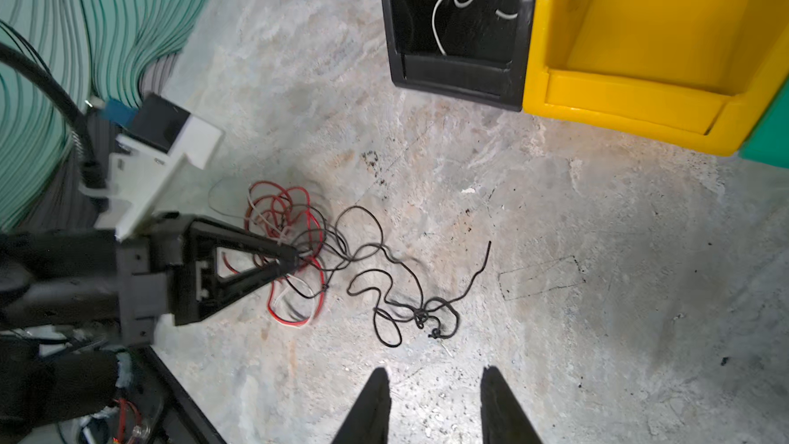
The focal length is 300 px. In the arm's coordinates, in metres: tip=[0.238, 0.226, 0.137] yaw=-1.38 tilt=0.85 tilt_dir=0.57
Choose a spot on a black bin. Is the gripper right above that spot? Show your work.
Black bin: at (455, 74)
Spot straight below the gripper: (502, 345)
Offset right in the image ~ -0.014 m
Offset up in the image ~ 0.185 m
Image right, in the arm's axes = (cos(yaw), sin(yaw)) = (cos(-1.38), sin(-1.38)) = (0.190, -0.982)
Image up, in the arm's axes = (-sin(yaw), cos(yaw)) = (0.982, 0.190)
Move = offset right * image right + offset up * image up = -0.014 * (0.190, -0.982) + 0.185 * (0.982, 0.190) = (0.179, 0.049) m
Target = tip + move = (0.238, 0.226) + (0.179, 0.049) = (0.417, 0.275) m
Length of the move = sqrt(0.179**2 + 0.049**2) = 0.186 m
Lined up (within 0.02 m)? 0.186 >= 0.02, so no
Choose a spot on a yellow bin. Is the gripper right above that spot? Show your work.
Yellow bin: at (641, 102)
Spot straight below the gripper: (502, 345)
Offset right in the image ~ 0.097 m
Offset up in the image ~ 0.130 m
Image right, in the arm's axes = (cos(yaw), sin(yaw)) = (cos(-1.38), sin(-1.38)) = (0.190, -0.982)
Image up, in the arm's axes = (-sin(yaw), cos(yaw)) = (0.982, 0.190)
Move = offset right * image right + offset up * image up = 0.097 * (0.190, -0.982) + 0.130 * (0.982, 0.190) = (0.146, -0.071) m
Target = tip + move = (0.238, 0.226) + (0.146, -0.071) = (0.384, 0.155) m
Length of the move = sqrt(0.146**2 + (-0.071)**2) = 0.162 m
Lined up (within 0.02 m)? 0.162 >= 0.02, so no
